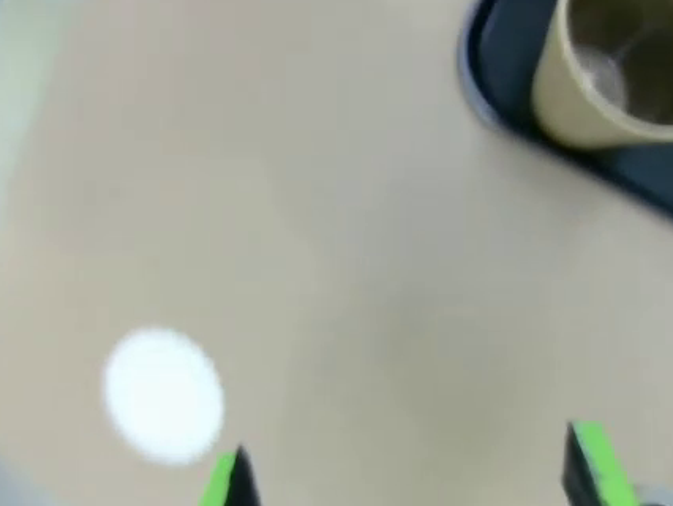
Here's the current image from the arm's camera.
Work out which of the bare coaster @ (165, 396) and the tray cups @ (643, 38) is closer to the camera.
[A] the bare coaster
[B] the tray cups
[B] the tray cups
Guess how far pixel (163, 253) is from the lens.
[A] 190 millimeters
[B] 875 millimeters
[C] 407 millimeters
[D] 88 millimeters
[C] 407 millimeters
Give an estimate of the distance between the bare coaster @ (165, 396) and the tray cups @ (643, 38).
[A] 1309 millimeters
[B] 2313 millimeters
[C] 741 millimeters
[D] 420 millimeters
[D] 420 millimeters
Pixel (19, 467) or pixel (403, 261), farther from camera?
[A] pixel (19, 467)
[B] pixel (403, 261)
[A] pixel (19, 467)
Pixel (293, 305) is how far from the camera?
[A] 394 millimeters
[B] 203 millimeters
[A] 394 millimeters
